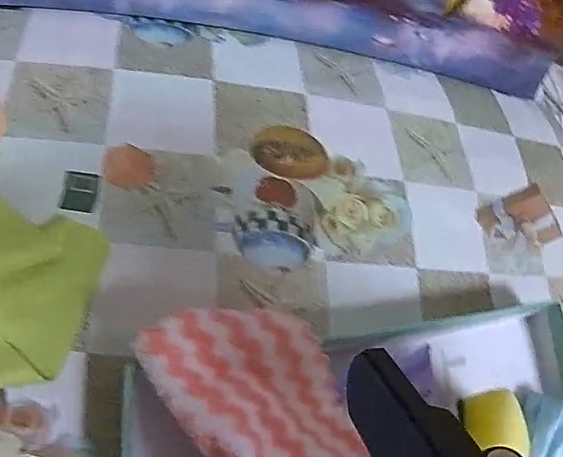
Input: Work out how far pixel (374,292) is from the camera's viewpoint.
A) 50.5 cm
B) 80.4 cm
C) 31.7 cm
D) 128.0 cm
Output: C) 31.7 cm
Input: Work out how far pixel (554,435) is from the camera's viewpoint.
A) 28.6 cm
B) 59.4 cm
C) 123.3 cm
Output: A) 28.6 cm
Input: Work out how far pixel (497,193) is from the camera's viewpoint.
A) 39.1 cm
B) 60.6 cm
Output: A) 39.1 cm
